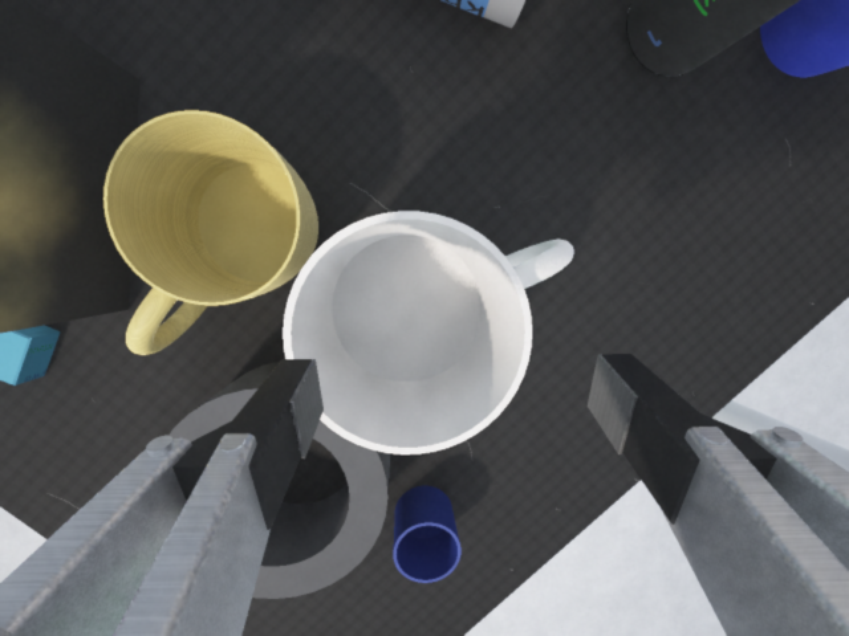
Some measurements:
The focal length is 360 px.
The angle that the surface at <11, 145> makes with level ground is 90 degrees.
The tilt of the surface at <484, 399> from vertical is 0 degrees.
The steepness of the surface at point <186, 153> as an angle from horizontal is 86 degrees.
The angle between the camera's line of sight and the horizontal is 80 degrees.
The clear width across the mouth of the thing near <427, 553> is 0.035 m.
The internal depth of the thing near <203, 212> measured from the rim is 0.055 m.
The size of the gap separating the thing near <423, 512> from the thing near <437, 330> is 0.070 m.
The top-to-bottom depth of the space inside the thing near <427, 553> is 0.031 m.
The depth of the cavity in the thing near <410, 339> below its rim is 0.076 m.
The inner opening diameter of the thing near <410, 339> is 0.087 m.
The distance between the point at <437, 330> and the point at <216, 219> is 0.134 m.
